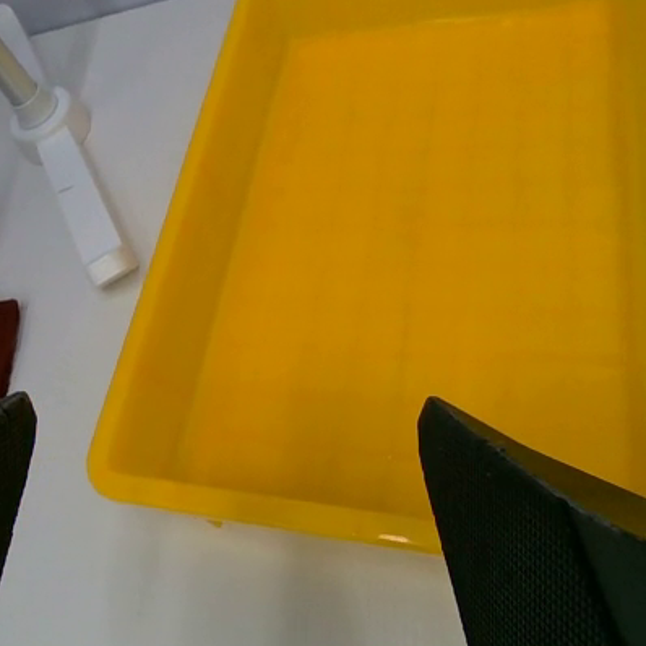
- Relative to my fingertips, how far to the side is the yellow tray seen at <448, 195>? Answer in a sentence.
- The horizontal offset in the image from the tool tip to the yellow tray seen at <448, 195> is 0.122 m to the right.
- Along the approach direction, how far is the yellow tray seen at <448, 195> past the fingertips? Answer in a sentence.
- The forward distance from the fingertips along the gripper's axis to the yellow tray seen at <448, 195> is 0.208 m.
